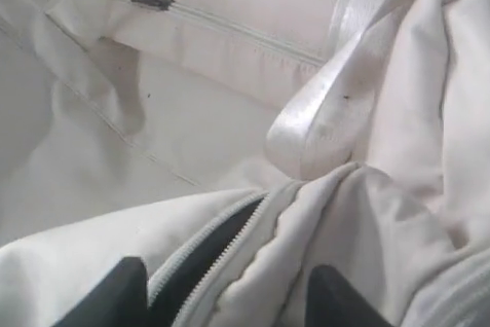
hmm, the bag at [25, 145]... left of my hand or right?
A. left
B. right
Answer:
A.
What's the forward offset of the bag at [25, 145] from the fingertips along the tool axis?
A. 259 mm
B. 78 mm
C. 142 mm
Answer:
A.
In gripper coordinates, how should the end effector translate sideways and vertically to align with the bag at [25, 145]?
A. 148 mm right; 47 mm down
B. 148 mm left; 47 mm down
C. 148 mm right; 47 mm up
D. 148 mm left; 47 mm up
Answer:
B.
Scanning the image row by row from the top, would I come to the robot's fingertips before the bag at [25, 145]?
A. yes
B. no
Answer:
B.
